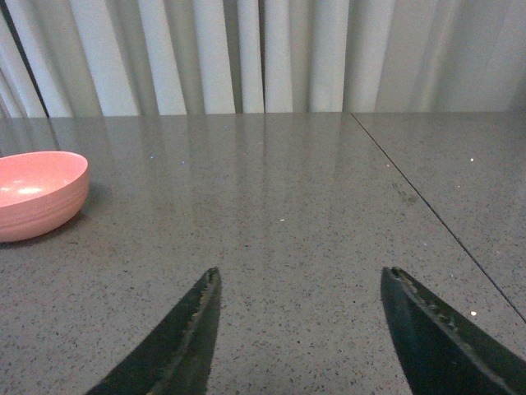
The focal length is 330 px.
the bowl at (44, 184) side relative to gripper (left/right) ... left
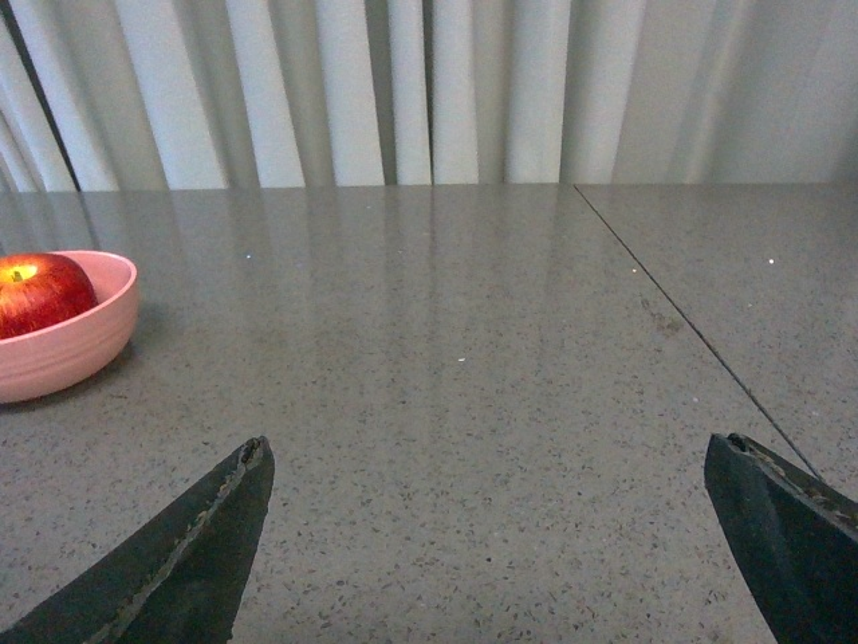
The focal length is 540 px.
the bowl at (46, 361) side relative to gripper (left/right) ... left
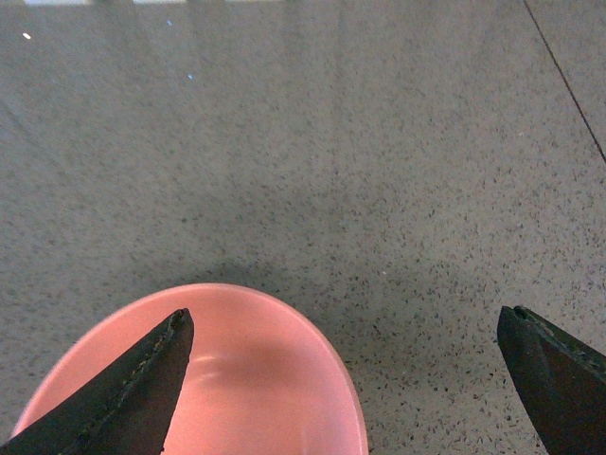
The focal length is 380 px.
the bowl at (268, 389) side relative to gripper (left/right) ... left
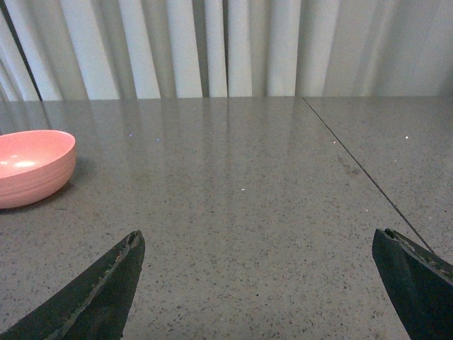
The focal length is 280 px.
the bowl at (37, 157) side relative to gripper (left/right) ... left
